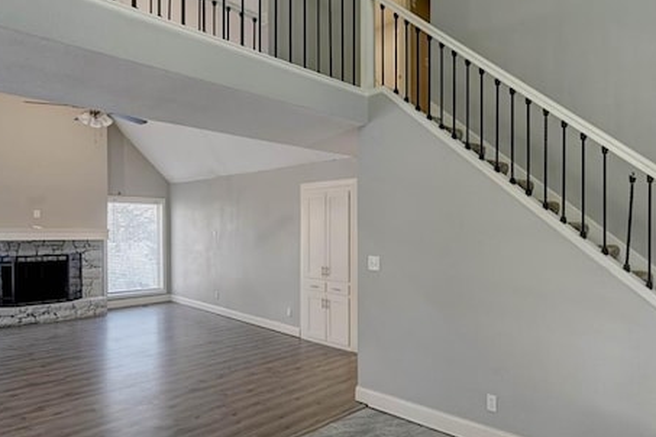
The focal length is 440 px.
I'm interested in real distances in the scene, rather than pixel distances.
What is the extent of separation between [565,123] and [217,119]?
99.6 inches

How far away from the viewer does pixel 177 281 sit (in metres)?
10.0

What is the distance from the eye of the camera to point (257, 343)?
635cm

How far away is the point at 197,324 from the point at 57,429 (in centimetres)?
393

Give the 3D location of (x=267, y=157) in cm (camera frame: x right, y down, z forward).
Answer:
(-92, -94, 707)

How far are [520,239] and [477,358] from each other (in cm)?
93

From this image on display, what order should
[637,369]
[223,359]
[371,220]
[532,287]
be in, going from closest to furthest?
[637,369], [532,287], [371,220], [223,359]

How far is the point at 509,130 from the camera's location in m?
4.09

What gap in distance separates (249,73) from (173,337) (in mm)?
4984

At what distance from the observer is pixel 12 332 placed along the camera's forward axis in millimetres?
7417

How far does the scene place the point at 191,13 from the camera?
22.6ft

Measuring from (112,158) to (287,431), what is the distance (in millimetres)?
7900

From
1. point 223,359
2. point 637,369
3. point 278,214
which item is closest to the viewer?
point 637,369

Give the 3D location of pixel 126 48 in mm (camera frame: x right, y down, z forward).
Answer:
(-1045, -889, 2499)

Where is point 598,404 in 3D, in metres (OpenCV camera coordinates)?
(1.65, 1.13, 2.48)

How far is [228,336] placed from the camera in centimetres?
678

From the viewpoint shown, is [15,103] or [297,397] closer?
[297,397]

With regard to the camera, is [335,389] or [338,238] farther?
[338,238]

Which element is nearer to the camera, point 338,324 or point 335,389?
point 335,389

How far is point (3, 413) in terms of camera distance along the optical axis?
4089 millimetres

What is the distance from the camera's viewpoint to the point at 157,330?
7267mm

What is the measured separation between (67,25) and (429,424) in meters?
3.42

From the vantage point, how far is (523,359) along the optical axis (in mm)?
2841
